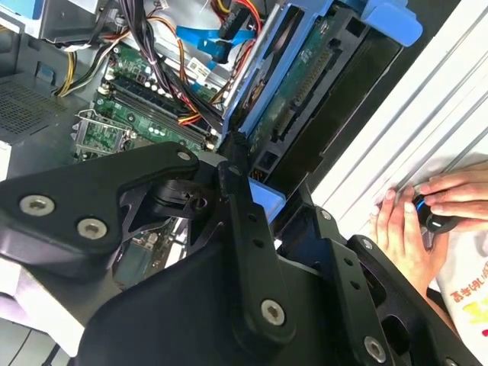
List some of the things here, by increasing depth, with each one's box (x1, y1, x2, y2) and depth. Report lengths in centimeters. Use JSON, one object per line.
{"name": "blue plastic drive bracket", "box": [341, 0, 423, 47], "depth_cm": 9.6}
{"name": "blue plastic drive bracket", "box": [249, 178, 286, 223], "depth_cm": 12.6}
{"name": "green motherboard", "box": [111, 44, 217, 101], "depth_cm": 37.2}
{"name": "green motherboard", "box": [95, 96, 202, 155], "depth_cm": 40.8}

